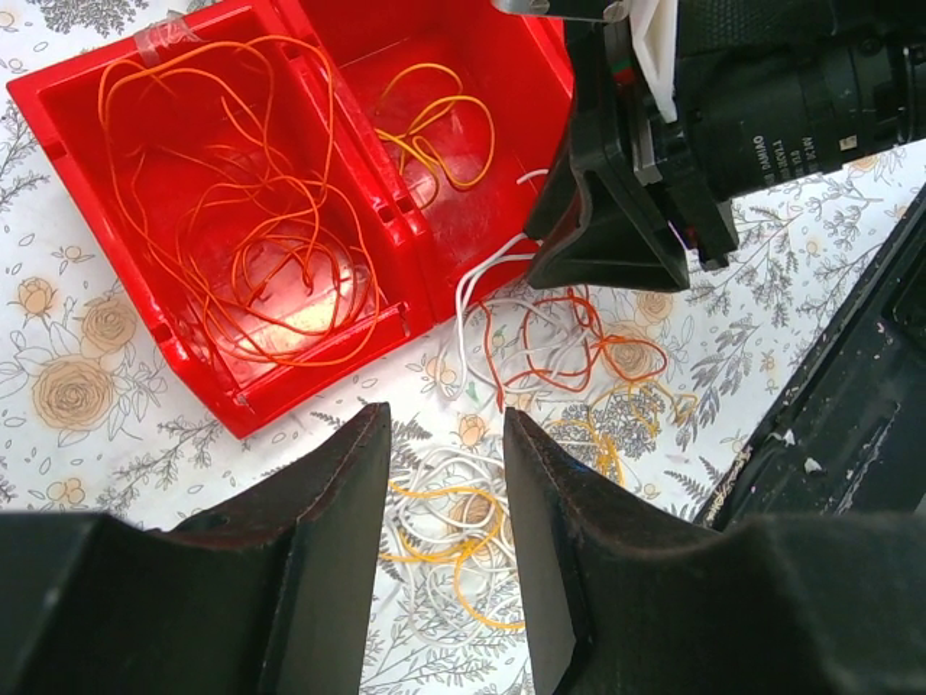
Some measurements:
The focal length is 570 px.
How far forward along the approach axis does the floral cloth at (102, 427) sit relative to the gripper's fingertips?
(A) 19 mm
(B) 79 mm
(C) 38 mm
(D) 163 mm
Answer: B
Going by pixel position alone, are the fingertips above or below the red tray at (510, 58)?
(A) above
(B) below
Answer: B
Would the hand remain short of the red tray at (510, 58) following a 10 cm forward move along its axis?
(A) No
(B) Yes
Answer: B
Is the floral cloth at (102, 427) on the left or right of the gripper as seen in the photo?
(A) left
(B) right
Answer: A
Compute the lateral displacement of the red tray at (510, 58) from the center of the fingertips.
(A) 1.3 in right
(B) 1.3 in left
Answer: A
